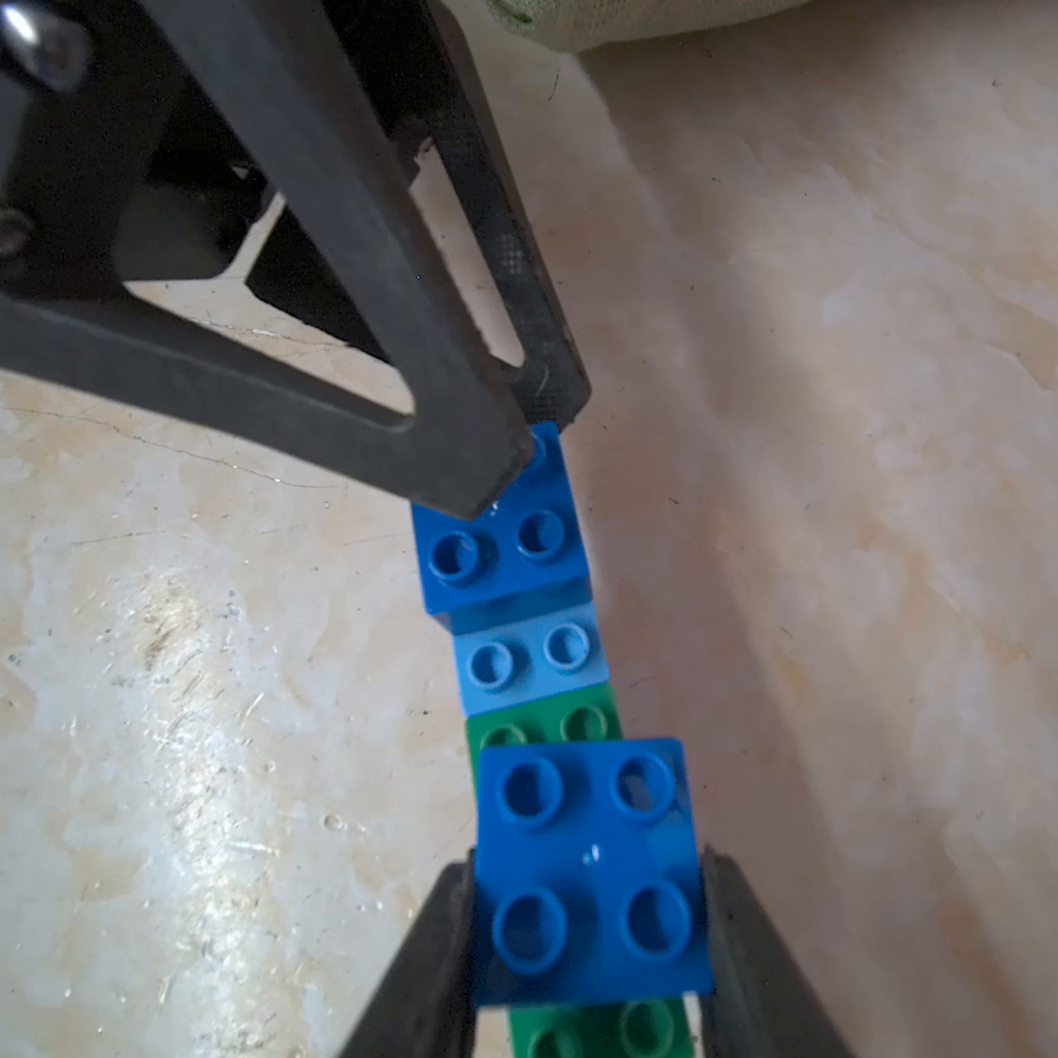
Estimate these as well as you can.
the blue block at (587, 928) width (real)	3.2 centimetres
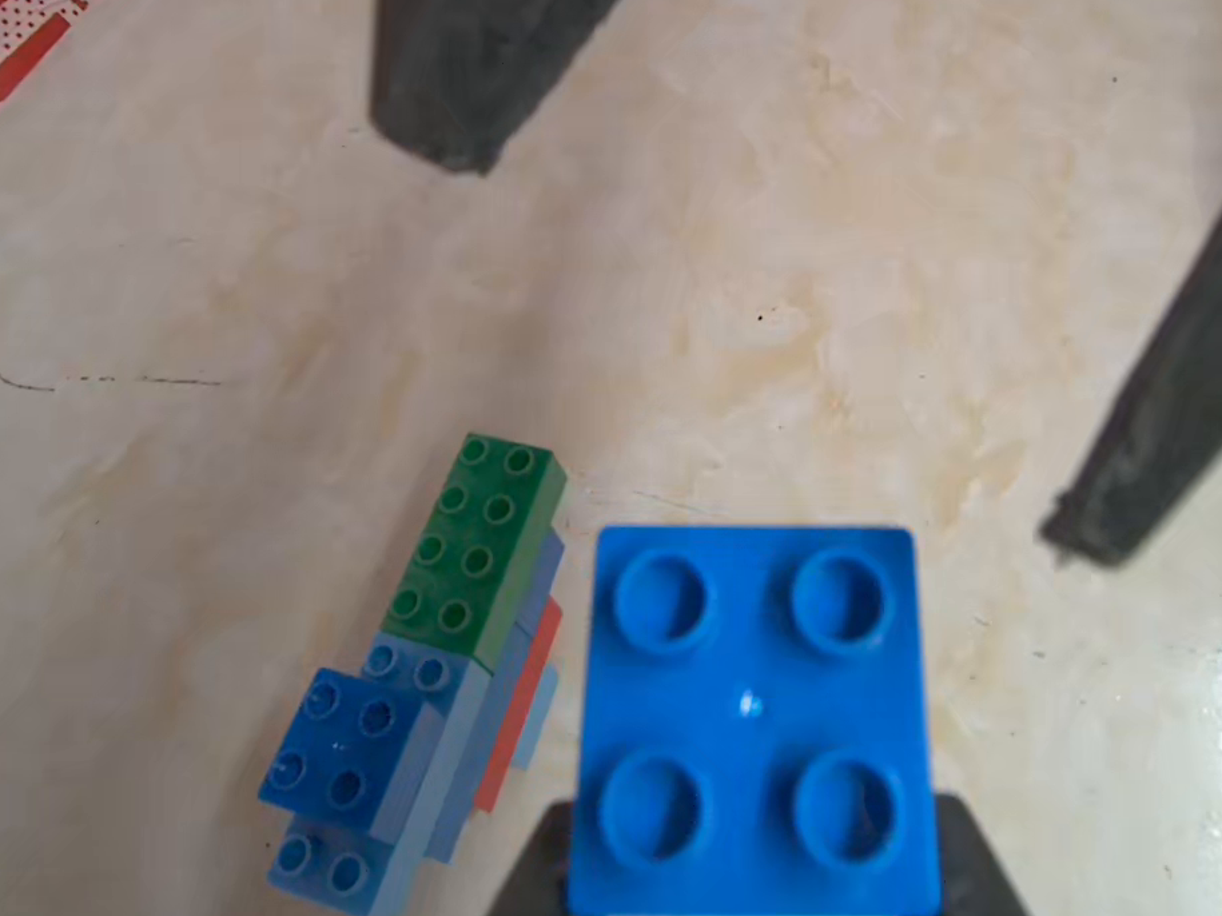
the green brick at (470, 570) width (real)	3.7 centimetres
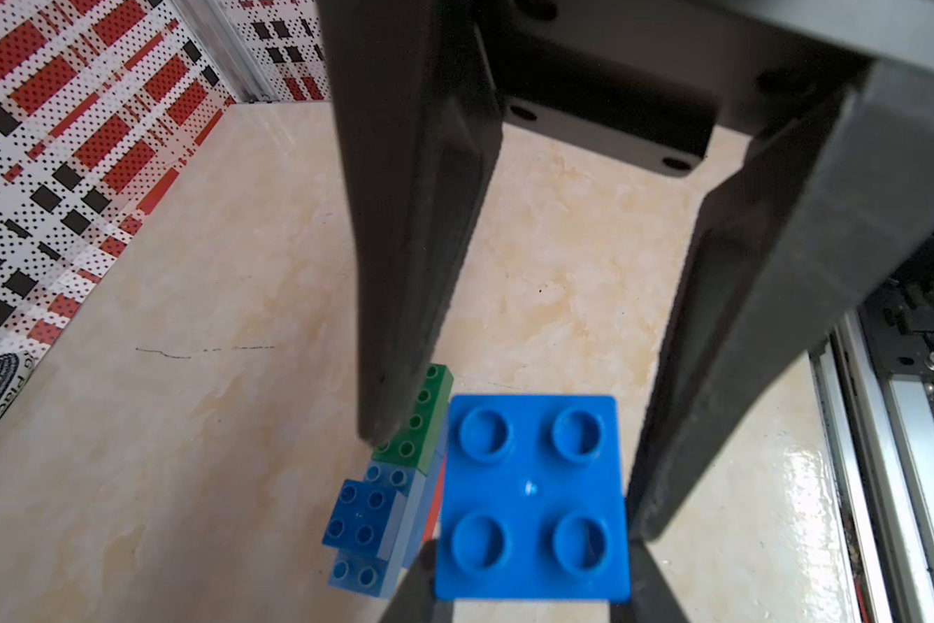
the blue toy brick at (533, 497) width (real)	3.1 centimetres
